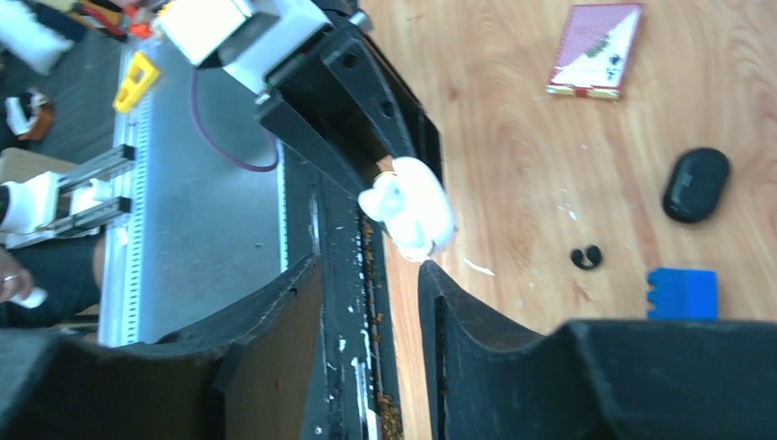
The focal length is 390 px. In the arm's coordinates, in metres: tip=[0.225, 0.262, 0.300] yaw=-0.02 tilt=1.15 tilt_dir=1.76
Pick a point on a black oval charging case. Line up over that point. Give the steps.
Black oval charging case: pixel (703, 167)
Where the gripper would land: (500, 291)
Gap right in the picture ≈ 0.177 m
Gap up in the picture ≈ 0.097 m
Picture right, in the arm's axes = (cos(yaw), sin(yaw)) = (cos(-0.02), sin(-0.02)) = (1.000, -0.020)
Picture up, in the arm's axes = (-sin(yaw), cos(yaw)) = (0.020, 1.000)
Move = gap right × picture right + gap up × picture up = 0.177 × (1.000, -0.020) + 0.097 × (0.020, 1.000) = (0.179, 0.093) m
Target = tip + move = (0.225, 0.262) + (0.179, 0.093) = (0.404, 0.355) m
Distance to move = √(0.179² + 0.093²) = 0.202 m
Already lined up (within 0.02 m)? 0.202 ≥ 0.02, so no
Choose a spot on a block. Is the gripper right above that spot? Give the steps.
Block: pixel (683, 293)
Where the gripper would land: (500, 291)
Gap right in the picture ≈ 0.148 m
Gap up in the picture ≈ -0.007 m
Picture right, in the arm's axes = (cos(yaw), sin(yaw)) = (cos(-0.02), sin(-0.02)) = (1.000, -0.020)
Picture up, in the arm's axes = (-sin(yaw), cos(yaw)) = (0.020, 1.000)
Move = gap right × picture right + gap up × picture up = 0.148 × (1.000, -0.020) + (-0.007) × (0.020, 1.000) = (0.148, -0.010) m
Target = tip + move = (0.225, 0.262) + (0.148, -0.010) = (0.373, 0.252) m
Distance to move = √(0.148² + (-0.010)²) = 0.148 m
Lined up (within 0.02 m)? 0.148 ≥ 0.02, so no
